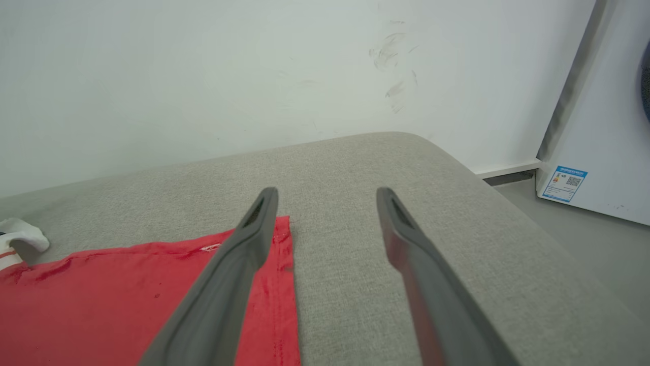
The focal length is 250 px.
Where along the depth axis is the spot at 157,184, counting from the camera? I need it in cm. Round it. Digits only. 38
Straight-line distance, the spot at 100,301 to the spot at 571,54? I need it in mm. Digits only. 1130
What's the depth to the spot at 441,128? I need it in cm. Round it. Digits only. 71
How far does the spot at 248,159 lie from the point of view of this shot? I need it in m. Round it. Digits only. 0.42
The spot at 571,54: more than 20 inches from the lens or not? Yes.
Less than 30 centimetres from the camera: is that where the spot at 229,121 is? No.
